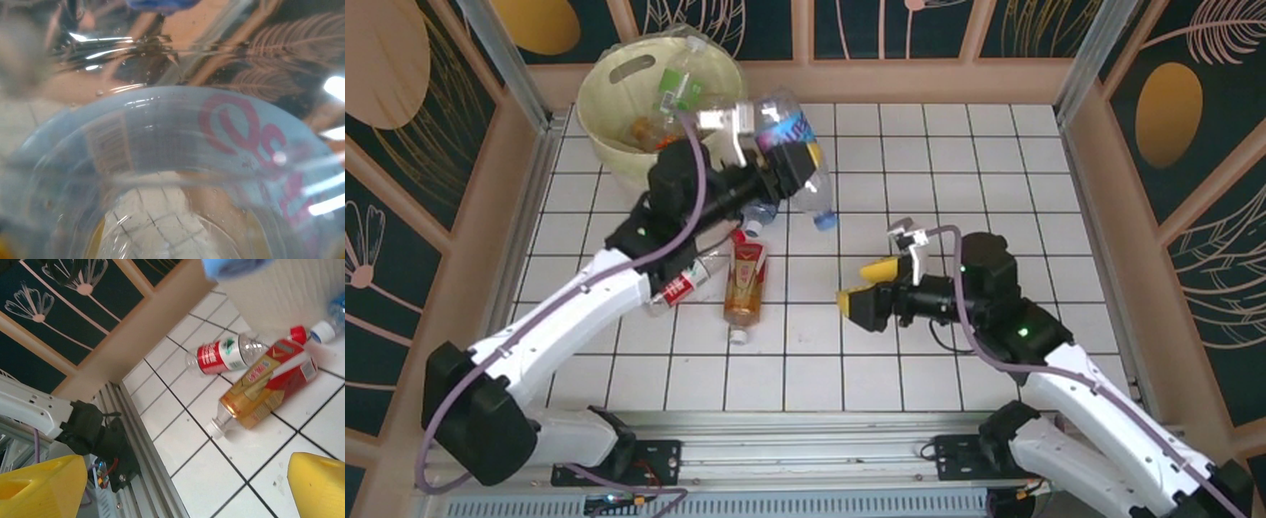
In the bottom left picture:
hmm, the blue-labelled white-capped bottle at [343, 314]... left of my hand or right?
right

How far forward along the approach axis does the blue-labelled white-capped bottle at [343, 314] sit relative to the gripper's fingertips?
262 millimetres

